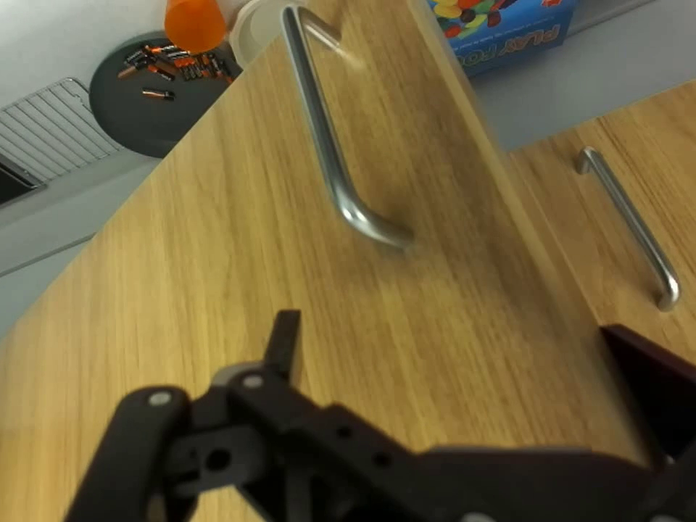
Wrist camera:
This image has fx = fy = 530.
What depth does the camera see the spot at pixel (310, 434) at?
[1] 9.1 centimeters
[2] 28.5 centimeters
[3] 16.1 centimeters
Answer: 1
Now find how far the spot at pixel (454, 238) is from the spot at pixel (175, 135).
[1] 134.8 centimeters
[2] 85.3 centimeters
[3] 213.1 centimeters
Answer: 2
Depth estimate for the spot at pixel (646, 120), please.
[1] 35.4 centimeters
[2] 16.9 centimeters
Answer: 1
I'd like the distance from the camera to the spot at pixel (454, 238).
[1] 23.0 centimeters
[2] 15.7 centimeters
Answer: 2
What's the camera depth reading for the spot at pixel (100, 273)?
[1] 71.3 centimeters
[2] 32.8 centimeters
Answer: 2
Quick one: the spot at pixel (326, 467) nearer the lens than the spot at pixel (137, 29)?
[1] No
[2] Yes
Answer: 2
Report the depth value at the spot at pixel (175, 135).
[1] 91.5 centimeters
[2] 47.0 centimeters
[3] 178.1 centimeters
[4] 346.6 centimeters
Answer: 1
